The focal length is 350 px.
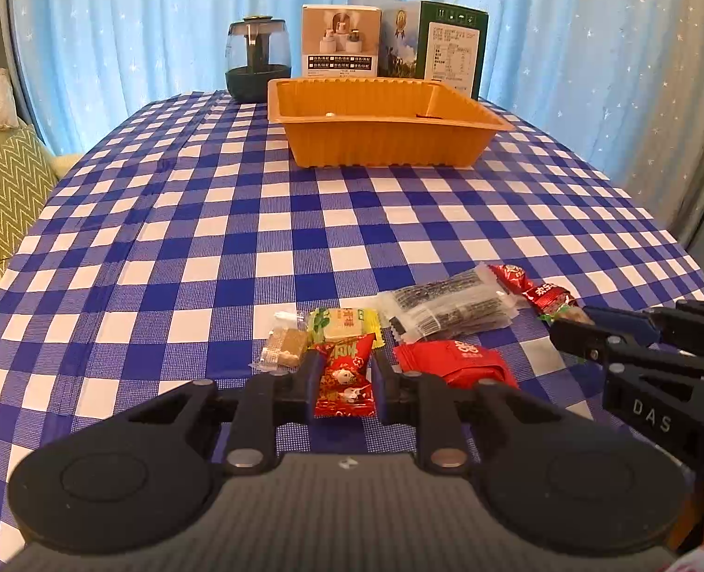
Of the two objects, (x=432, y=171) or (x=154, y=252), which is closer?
(x=154, y=252)

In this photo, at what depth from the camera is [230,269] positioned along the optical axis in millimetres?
247

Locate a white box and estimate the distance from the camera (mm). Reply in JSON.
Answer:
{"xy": [341, 44], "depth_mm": 489}

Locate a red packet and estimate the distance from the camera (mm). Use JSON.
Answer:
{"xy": [455, 363], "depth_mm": 170}

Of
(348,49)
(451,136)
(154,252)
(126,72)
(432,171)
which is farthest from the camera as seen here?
(126,72)

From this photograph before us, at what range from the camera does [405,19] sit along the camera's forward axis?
17.38 inches

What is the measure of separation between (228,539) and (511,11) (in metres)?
1.050

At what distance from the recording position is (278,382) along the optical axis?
9.8 cm

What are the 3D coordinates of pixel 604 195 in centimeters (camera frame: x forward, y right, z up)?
(39.1, 36.6, 12.7)

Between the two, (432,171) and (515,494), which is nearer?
(515,494)

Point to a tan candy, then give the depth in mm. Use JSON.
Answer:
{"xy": [285, 345], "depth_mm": 191}

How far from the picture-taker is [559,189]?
38.4cm

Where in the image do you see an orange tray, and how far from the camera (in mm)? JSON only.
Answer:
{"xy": [385, 140], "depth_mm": 339}

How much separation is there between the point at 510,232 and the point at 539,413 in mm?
263

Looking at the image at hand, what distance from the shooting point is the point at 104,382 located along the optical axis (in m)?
0.167

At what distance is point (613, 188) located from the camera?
416 mm

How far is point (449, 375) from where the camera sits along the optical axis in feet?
0.542

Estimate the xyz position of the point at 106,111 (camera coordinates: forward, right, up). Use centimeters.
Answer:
(85.2, -83.9, 58.6)

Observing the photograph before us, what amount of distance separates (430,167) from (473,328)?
0.241m

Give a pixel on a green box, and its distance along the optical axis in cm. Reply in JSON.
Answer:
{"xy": [450, 49], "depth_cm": 44.6}

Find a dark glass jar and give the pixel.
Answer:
(258,58)

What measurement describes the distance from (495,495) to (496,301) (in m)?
0.180

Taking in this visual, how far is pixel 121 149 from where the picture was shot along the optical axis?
0.405 metres
